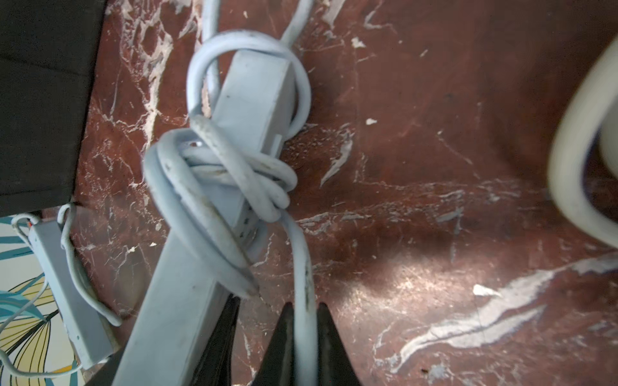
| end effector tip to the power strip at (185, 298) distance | 5 cm |
